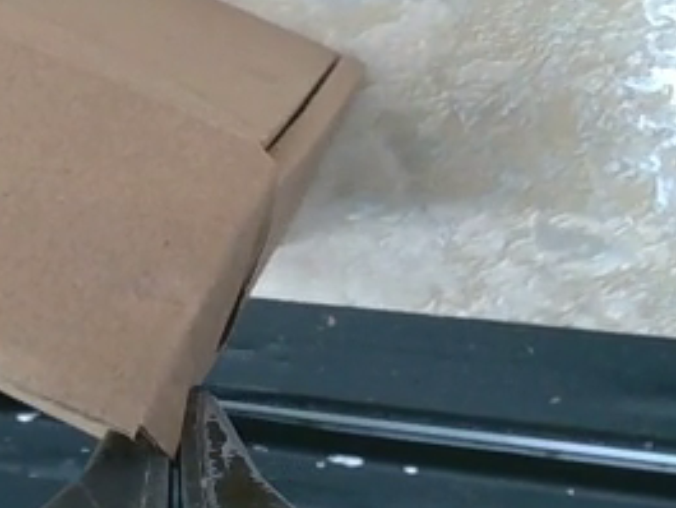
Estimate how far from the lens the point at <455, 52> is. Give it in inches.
About 8.7 in.

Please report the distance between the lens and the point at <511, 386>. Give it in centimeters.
About 25.5 cm.

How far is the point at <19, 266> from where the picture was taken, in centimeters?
About 12.2 cm.

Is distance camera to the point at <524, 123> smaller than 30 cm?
Yes.

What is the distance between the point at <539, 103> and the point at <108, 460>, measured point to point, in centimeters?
About 14.4 cm.

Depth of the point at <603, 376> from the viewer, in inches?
About 9.9 in.

